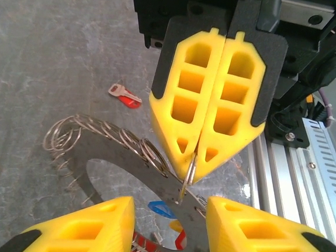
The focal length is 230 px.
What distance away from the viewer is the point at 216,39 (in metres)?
0.097

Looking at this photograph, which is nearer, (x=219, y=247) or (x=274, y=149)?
(x=219, y=247)

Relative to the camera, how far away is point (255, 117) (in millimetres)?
95

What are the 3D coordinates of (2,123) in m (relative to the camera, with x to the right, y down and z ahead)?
(-0.204, -0.003, 0.280)

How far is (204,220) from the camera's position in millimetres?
110

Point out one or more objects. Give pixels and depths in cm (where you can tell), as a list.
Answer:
- blue tag (161, 209)
- counter (36, 51): 36.7 cm
- keyring (72, 147)

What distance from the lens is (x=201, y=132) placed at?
97 mm

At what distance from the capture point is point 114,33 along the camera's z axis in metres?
0.441

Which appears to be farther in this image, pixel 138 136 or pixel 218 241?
pixel 138 136

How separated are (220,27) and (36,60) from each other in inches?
13.80

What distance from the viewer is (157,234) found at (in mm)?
242

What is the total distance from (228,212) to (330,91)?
0.528 meters

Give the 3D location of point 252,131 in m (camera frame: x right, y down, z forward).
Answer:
(0.035, 0.002, 0.095)

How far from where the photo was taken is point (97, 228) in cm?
7.2

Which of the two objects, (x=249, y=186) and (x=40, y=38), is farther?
(x=40, y=38)

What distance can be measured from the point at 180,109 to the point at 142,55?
343 millimetres

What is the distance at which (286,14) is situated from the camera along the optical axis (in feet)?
0.366

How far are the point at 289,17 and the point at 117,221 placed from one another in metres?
0.121
